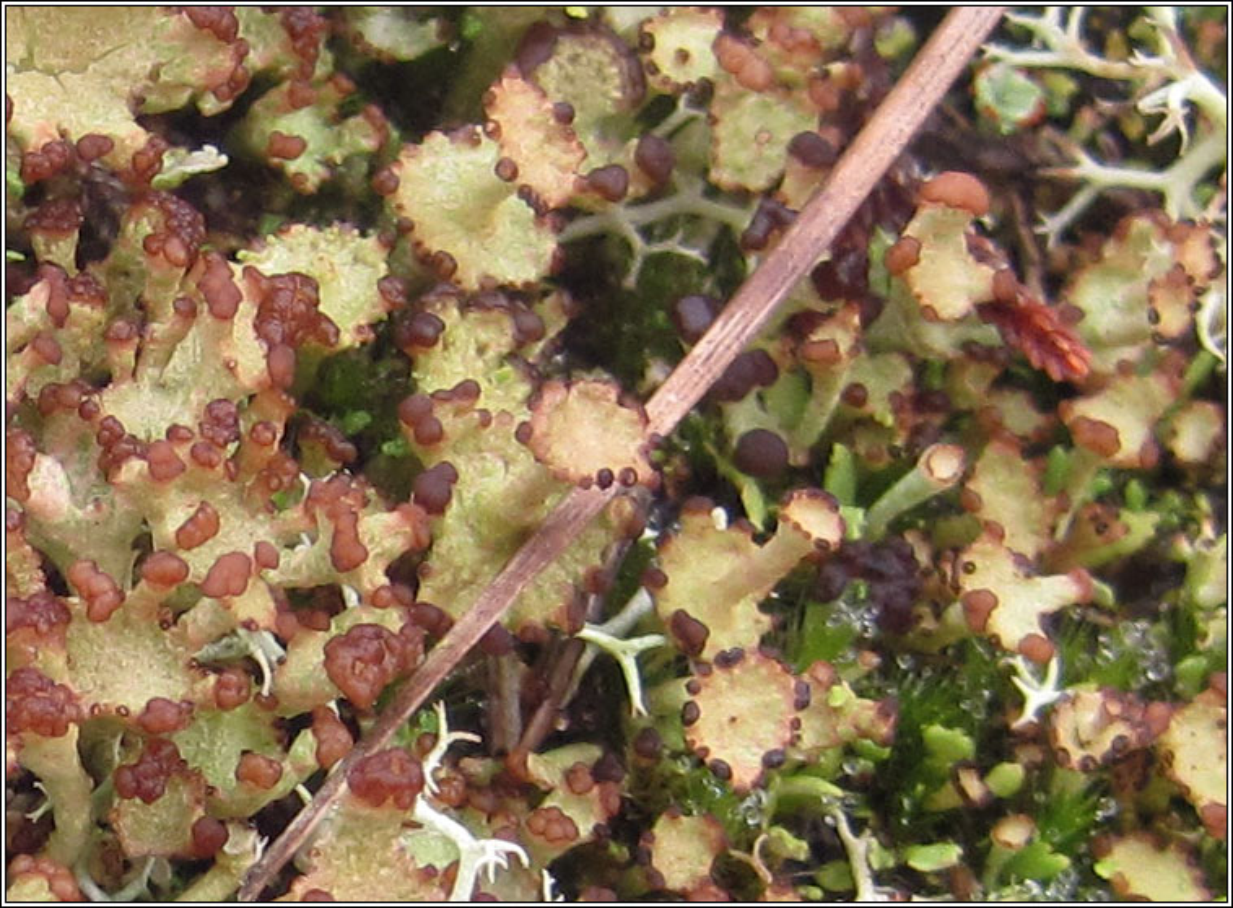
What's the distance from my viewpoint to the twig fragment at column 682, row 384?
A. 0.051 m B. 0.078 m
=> B.
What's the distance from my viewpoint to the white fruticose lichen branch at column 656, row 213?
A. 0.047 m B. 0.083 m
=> B.
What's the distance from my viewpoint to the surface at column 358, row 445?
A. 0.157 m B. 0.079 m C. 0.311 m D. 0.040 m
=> B.
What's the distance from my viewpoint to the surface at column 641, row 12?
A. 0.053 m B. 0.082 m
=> B.
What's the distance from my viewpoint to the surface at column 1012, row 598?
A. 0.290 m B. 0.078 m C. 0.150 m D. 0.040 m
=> B.
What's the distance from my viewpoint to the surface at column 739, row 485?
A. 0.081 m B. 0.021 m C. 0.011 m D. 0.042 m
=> A.
